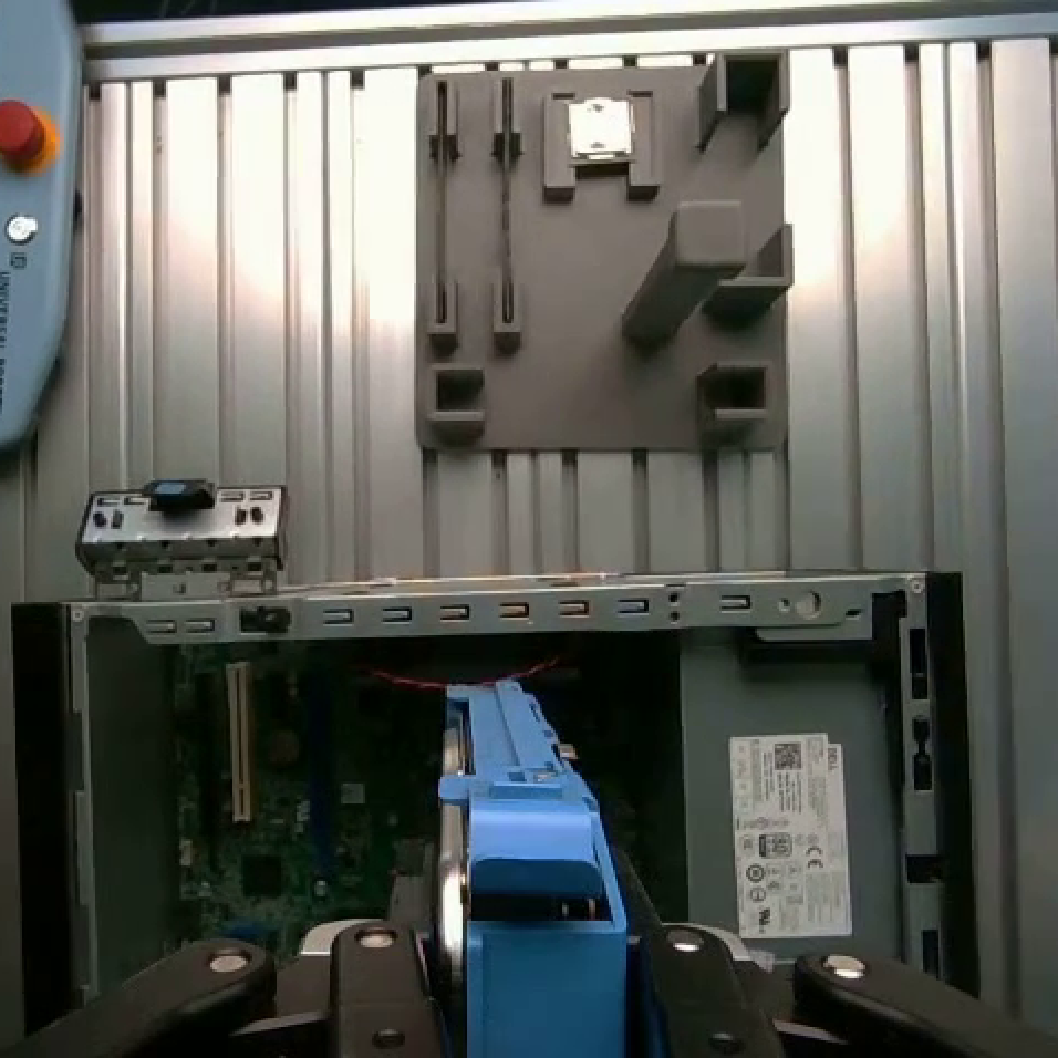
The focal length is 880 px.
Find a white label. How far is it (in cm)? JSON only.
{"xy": [786, 775], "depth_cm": 33.5}
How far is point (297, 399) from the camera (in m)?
0.51
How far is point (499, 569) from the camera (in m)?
0.50
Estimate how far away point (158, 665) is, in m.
0.46
